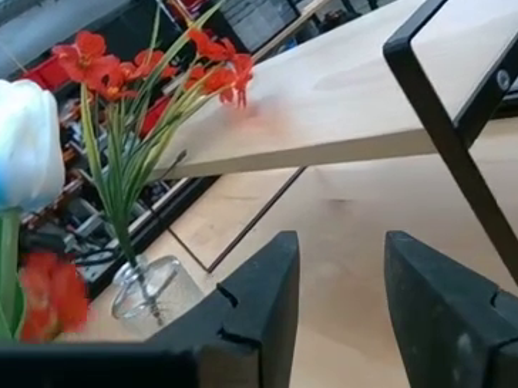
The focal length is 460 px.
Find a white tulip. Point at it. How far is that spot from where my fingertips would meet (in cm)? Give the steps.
Where the fingertips would meet: pixel (339, 249), depth ≈ 10.9 cm
White tulip: pixel (9, 161), depth ≈ 14.9 cm
Forward = object depth - fingertip depth = 14.9 - 10.9 = 4.0 cm
Right of the fingertips ≈ -10.4 cm
Down from the fingertips ≈ -2.2 cm
Straight-line distance = sqrt(forward^2 + right^2 + down^2) = sqrt(4.0^2 + (-10.4)^2 + (-2.2)^2) = 11.4 cm
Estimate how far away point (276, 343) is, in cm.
7.2
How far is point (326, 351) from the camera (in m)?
0.32
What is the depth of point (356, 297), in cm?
34.7
